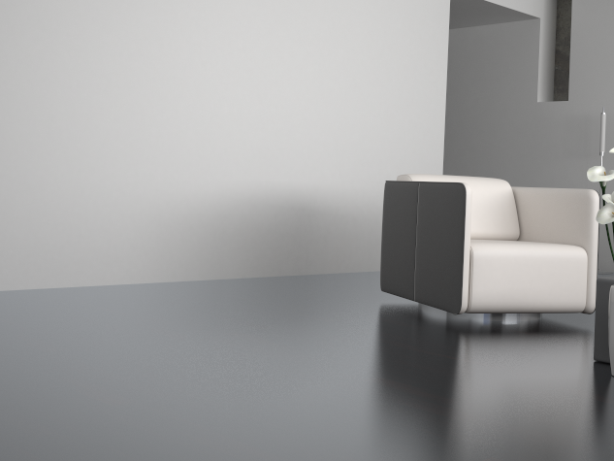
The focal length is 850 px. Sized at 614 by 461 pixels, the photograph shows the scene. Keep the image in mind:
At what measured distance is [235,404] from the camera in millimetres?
2400

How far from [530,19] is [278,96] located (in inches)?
134

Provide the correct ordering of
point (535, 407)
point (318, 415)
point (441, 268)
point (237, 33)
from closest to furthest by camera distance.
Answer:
point (318, 415) < point (535, 407) < point (441, 268) < point (237, 33)

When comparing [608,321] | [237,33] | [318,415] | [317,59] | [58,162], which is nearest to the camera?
[318,415]

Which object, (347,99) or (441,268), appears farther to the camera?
(347,99)

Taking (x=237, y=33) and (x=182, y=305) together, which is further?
(x=237, y=33)

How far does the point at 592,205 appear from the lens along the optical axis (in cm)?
420

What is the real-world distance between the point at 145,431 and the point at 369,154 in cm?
438

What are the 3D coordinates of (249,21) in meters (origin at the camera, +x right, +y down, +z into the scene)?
(-0.37, -1.34, 5.38)

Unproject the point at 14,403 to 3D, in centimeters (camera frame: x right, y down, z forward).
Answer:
(-77, 45, 229)

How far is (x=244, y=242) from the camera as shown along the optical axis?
18.0 ft

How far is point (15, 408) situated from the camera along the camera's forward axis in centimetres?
224

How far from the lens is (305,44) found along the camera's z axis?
5.73m

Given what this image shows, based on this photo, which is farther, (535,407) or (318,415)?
(535,407)

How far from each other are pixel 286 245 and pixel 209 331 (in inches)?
89.4

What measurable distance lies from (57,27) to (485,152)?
16.1 feet

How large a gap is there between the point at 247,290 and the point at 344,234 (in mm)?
1429

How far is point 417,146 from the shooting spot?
21.9 ft

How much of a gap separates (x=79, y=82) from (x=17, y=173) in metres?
0.60

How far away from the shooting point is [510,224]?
4706mm

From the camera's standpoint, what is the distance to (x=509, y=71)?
8066 mm

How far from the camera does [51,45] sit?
443 centimetres

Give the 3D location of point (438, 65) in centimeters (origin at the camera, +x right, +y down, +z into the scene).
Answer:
(106, -132, 679)
